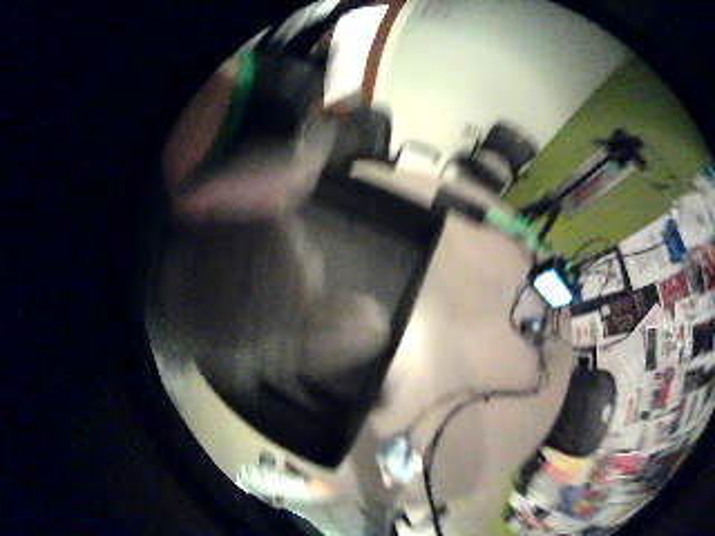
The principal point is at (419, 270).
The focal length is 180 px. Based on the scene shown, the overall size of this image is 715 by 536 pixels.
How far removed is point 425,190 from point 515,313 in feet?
1.445

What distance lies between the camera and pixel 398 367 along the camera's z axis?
0.306 metres

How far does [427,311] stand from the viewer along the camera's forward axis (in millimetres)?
369

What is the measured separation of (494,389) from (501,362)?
0.216 ft

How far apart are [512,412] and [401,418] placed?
0.901ft

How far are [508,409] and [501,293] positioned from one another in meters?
0.301

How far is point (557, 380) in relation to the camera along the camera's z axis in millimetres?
381

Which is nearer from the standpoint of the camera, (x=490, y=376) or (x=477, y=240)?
(x=490, y=376)

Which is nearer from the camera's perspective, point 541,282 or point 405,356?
point 405,356

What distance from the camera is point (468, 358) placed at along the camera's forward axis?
0.349 meters

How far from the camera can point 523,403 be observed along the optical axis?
329 mm

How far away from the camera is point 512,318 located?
419 mm

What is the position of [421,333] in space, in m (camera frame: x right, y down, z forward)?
(0.004, 0.125, 0.345)

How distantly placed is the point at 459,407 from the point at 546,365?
30.0 cm

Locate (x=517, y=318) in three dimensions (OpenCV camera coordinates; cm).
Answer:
(26.0, 12.7, 42.9)

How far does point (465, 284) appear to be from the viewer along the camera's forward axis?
0.424 metres

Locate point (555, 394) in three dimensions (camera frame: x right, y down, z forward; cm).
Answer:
(41.2, 37.6, 35.9)

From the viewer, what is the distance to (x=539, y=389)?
0.354m

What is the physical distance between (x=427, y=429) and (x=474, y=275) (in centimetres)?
36.6

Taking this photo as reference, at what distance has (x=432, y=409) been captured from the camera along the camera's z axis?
284mm
